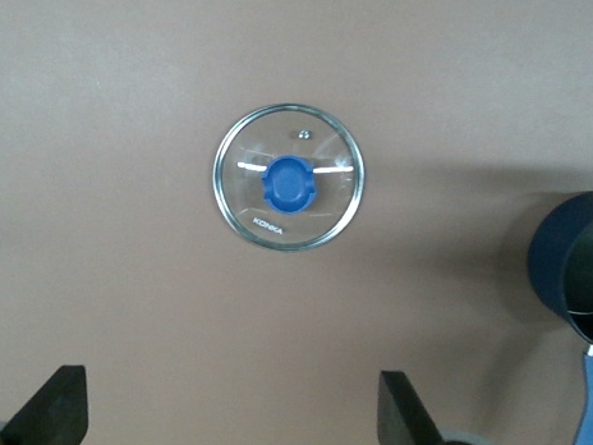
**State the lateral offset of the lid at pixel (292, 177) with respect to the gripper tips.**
right 3.8 cm

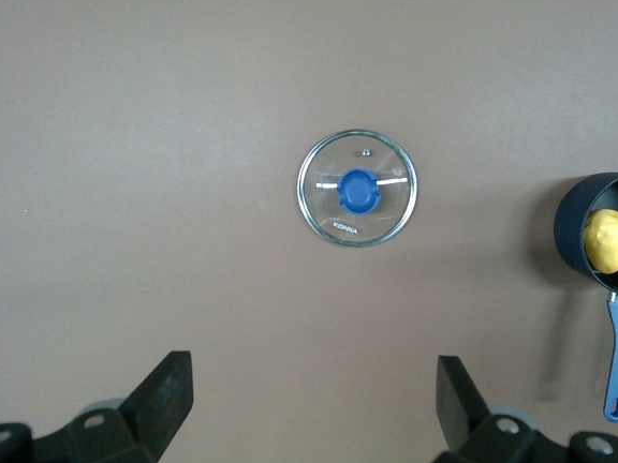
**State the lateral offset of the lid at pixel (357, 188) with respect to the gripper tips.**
right 3.1 cm

